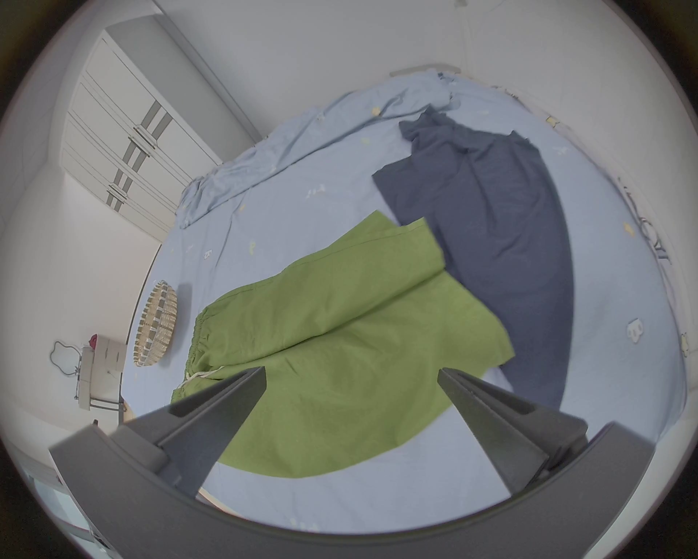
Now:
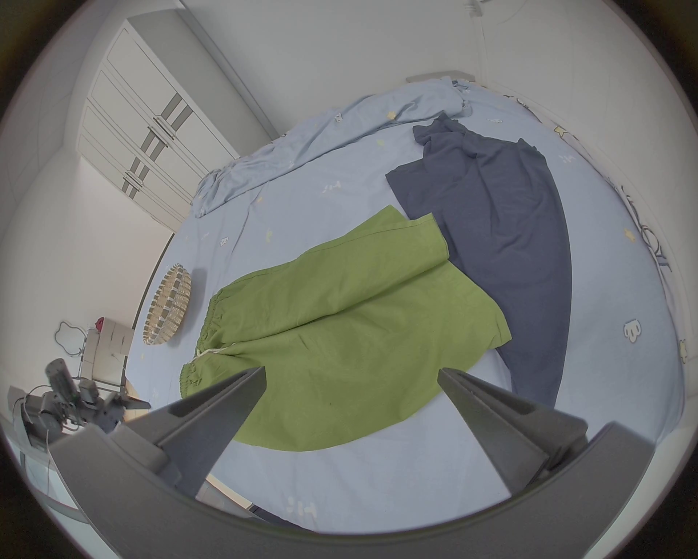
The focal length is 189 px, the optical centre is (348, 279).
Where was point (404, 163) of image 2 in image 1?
[391, 162]
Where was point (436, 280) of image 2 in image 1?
[431, 292]
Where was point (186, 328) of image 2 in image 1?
[175, 347]
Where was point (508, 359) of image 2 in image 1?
[510, 374]
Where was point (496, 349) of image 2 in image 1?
[498, 367]
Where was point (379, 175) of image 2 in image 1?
[365, 176]
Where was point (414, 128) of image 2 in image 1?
[401, 123]
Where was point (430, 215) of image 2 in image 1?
[422, 220]
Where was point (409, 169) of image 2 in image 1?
[397, 168]
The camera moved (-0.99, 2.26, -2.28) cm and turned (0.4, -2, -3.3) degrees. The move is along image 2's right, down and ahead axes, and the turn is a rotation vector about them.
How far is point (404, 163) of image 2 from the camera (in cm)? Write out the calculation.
Match in image 1: (391, 162)
Lens distortion: too large to triangulate
Depth by eye ≈ 39.4 cm
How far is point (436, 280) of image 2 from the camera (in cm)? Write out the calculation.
Match in image 1: (431, 292)
Lens distortion: small
Without the rotation = (431, 292) rotated by (-0.4, 2, 3.3) degrees = (438, 299)
Parallax in y = 299 - 280 = 19 px
Pixels from centre = 299 - 279 = 20 px
Depth = (focal length · move down - pixels from centre · move ahead) / parallax = (189 · 2.26 - 20 · (-2.28)) / 19 = (427.14 - (-45.6)) / 19 = 472.74 / 19 = 24.9 cm
